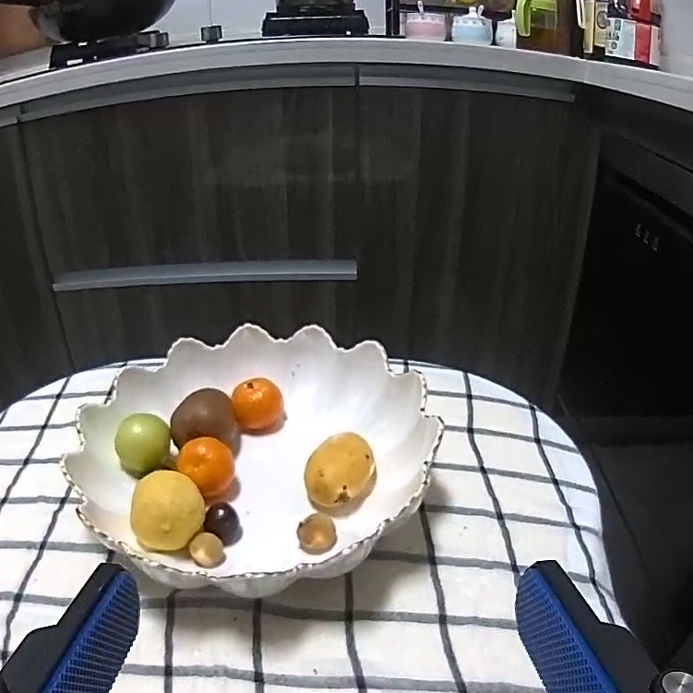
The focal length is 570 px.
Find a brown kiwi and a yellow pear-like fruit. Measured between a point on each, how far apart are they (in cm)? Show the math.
Brown kiwi: pixel (204, 415), depth: about 45.3 cm
Yellow pear-like fruit: pixel (339, 470), depth: about 41.6 cm
Difference across the image: about 11.5 cm
Depth difference = 45.3 - 41.6 = 3.7 cm
Total distance = sqrt(difference across the image^2 + depth difference^2) = sqrt(11.5^2 + 3.7^2) = 12.1 cm
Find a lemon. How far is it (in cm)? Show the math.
Position in the image: (165, 508)
Edges: (129, 512), (205, 512)
Size in pixels = 205 - 129 = 76 px
True size: about 5.3 cm
Distance = focal length * true size / size in pixels = 570 * 5.3 / 76 = 39.8 cm
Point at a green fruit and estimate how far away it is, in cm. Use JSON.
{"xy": [143, 439], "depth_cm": 43.7}
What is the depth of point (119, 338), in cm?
107.1
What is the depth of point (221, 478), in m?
0.423
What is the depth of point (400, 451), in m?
0.445
